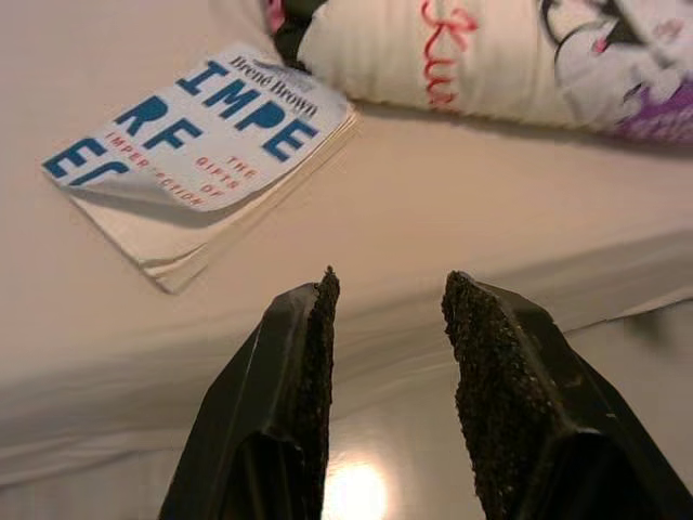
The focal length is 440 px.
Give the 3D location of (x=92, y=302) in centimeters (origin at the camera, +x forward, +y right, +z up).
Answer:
(29.0, -16.9, -3.2)

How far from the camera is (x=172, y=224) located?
0.993ft

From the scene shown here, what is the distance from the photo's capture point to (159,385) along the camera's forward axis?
0.31 m

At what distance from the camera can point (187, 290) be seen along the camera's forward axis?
29.8 centimetres

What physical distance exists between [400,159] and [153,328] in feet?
0.71

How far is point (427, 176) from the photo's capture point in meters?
0.34

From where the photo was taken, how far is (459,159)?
1.153 feet

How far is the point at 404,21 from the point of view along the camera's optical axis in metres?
0.32

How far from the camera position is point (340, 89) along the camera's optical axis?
352 mm

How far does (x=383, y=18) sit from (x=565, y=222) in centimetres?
20.6

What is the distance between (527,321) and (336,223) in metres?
0.25

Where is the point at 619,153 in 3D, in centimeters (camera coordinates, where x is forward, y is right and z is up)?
(36.6, 22.9, 8.5)

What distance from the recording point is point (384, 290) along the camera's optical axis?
311 millimetres

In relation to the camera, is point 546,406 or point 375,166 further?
point 375,166

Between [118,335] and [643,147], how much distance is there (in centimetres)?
43.3

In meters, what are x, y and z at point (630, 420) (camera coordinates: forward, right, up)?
(0.060, 0.039, -0.023)

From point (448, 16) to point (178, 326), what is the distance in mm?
291

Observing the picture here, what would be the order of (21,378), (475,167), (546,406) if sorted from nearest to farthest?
(546,406)
(21,378)
(475,167)

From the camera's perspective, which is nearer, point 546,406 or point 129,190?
point 546,406

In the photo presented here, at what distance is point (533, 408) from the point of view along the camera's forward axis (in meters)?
0.06

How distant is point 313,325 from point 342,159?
0.911ft

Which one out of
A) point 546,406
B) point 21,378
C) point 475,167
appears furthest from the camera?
point 475,167
